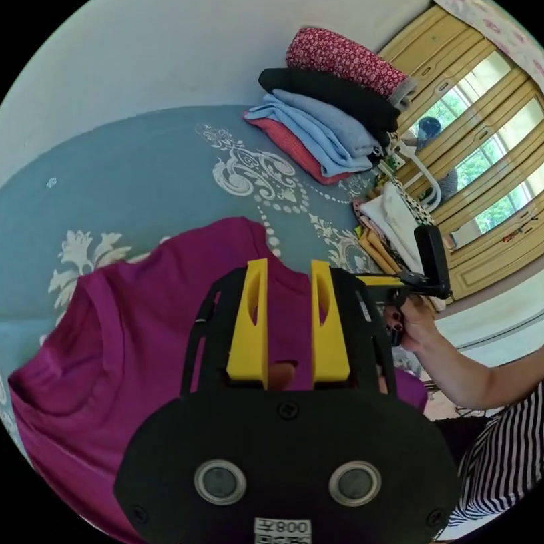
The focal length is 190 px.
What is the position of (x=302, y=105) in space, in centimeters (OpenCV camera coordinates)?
(8.6, -54.7, 45.9)

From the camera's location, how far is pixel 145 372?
0.20m

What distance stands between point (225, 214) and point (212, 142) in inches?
10.85

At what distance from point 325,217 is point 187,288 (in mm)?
435

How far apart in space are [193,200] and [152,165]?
0.15 m

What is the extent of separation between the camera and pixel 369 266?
53.3 centimetres

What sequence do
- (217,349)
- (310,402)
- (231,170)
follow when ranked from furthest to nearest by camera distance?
(231,170) → (217,349) → (310,402)

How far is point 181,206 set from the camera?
34.2 centimetres

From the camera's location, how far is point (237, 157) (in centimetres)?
47.4

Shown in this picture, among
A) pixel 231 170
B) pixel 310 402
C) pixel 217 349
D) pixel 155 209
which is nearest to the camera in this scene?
pixel 310 402

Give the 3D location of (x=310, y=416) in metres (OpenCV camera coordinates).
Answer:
(0.010, 0.043, 0.045)

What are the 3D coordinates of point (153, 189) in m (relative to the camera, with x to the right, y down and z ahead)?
(-0.249, -0.168, 0.325)

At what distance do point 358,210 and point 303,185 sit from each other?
225 mm

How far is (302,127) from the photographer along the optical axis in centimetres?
48.5

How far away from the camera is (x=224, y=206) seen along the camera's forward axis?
38.8 cm

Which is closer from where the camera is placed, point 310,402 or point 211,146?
point 310,402

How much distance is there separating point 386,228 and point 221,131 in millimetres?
626

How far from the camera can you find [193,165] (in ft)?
1.29

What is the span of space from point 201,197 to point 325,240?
0.33 metres

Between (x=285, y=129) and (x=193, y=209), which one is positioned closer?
(x=193, y=209)

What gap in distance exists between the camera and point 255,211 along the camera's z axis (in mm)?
419

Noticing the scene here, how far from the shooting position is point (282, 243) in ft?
1.36

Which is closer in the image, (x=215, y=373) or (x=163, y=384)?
(x=215, y=373)
